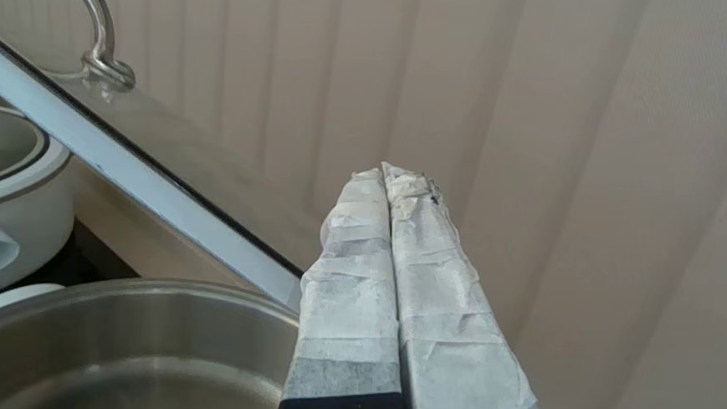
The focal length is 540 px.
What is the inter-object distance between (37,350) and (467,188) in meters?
0.330

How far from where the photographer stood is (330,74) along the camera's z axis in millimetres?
434

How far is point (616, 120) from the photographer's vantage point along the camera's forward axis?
304 millimetres

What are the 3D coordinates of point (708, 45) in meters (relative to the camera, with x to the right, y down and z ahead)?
(0.170, -0.078, 0.269)

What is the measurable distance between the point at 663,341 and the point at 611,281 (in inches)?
1.74

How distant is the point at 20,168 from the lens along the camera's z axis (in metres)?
0.545

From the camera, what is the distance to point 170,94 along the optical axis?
59.9 centimetres

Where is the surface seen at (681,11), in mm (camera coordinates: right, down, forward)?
(159, -97, 273)

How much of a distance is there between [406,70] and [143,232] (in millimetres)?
432

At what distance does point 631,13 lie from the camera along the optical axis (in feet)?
0.940

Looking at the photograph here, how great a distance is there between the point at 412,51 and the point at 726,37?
7.23 inches

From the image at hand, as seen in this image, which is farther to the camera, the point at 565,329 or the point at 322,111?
the point at 322,111

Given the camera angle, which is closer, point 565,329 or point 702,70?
point 702,70

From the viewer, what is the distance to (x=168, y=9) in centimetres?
55.7

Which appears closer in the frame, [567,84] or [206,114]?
[567,84]

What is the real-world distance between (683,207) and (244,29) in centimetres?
37.8

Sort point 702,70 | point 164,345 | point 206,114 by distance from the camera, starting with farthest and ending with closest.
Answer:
1. point 206,114
2. point 164,345
3. point 702,70

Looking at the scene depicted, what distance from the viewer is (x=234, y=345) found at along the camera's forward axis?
42.0 cm

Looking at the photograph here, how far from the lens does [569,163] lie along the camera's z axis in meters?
0.328

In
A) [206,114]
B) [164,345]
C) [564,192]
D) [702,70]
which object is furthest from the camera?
[206,114]

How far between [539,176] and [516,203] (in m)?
0.025

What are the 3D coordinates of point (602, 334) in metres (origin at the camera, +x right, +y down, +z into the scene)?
(0.151, 0.083, 0.341)

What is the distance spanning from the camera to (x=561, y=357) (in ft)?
1.195
